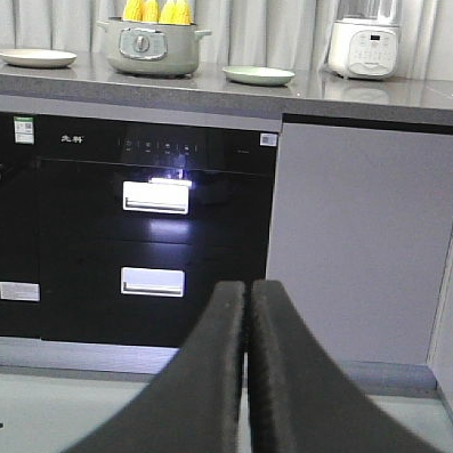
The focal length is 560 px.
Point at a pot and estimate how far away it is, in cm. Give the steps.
Position in the image: (138, 48)
Endpoints: (105, 43), (197, 52)
Apparent size = √((197 - 105)² + (52 - 43)²) = 92 px
Real size ≈ 23.5 cm
Depth = focal length · real size / apparent size = 560 · 23.5 / 92 = 143.0 cm
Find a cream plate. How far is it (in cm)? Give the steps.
Position in the image: (247, 74)
Endpoints: (226, 75), (293, 75)
Apparent size = 293 - 226 = 67 px
Real size ≈ 17.8 cm
Depth = focal length · real size / apparent size = 560 · 17.8 / 67 = 148.8 cm
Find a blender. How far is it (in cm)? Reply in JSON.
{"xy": [366, 29], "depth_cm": 170.3}
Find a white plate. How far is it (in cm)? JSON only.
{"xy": [21, 57], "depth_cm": 142.6}
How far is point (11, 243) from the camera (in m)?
1.46
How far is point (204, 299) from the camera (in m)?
1.52
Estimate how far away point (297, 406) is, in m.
0.07
